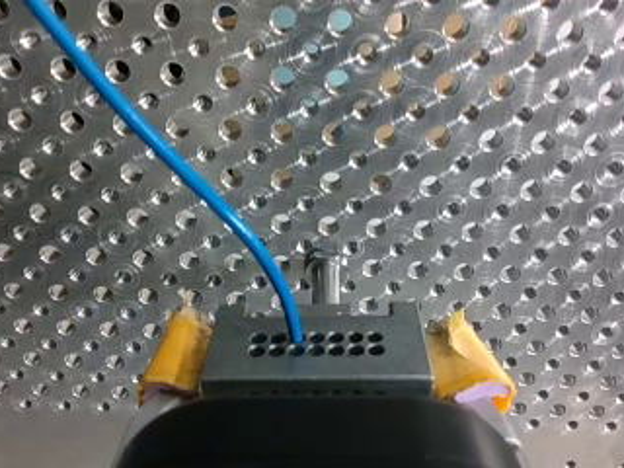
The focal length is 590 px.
estimated 3D distance, the spot at pixel [392, 45] to the tabletop located at [527, 195]: 8 cm
estimated 3D distance, the spot at pixel [461, 445] to the spot at pixel [16, 441]: 30 cm
estimated 3D distance, the spot at pixel [558, 51] to the spot at pixel [613, 439]: 21 cm
estimated 3D distance, the spot at pixel [582, 227] to the spot at pixel [525, 428]: 12 cm
the tabletop located at [527, 195] depth from viewpoint: 24 cm
